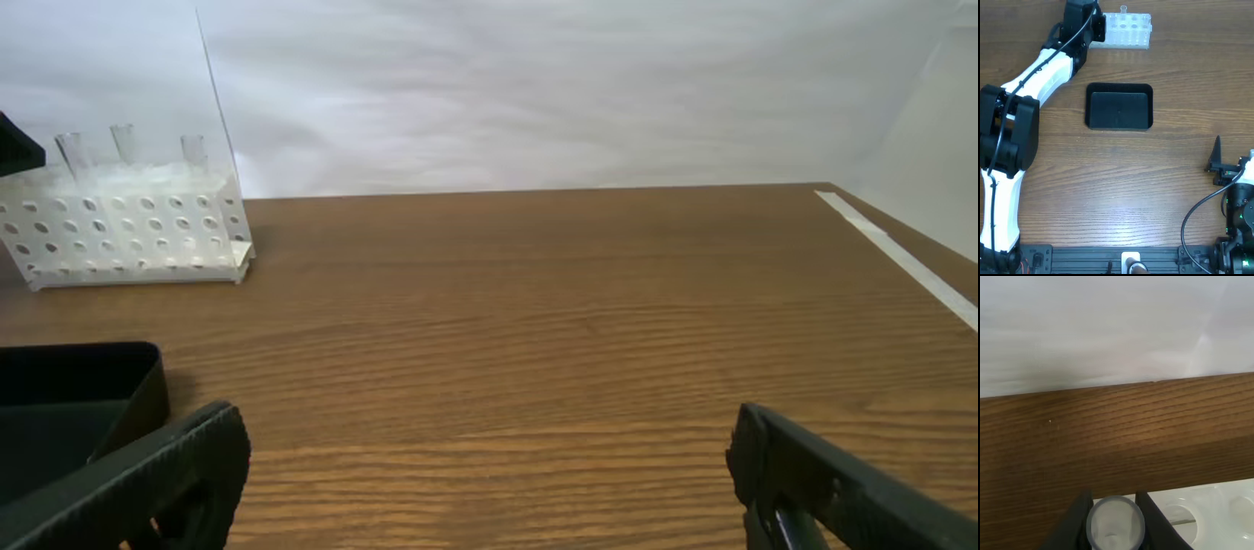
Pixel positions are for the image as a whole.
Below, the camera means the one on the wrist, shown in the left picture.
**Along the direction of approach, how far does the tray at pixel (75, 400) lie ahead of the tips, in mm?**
138 millimeters along the approach axis.

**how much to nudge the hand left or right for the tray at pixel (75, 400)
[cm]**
27.8 centimeters left, roughly.

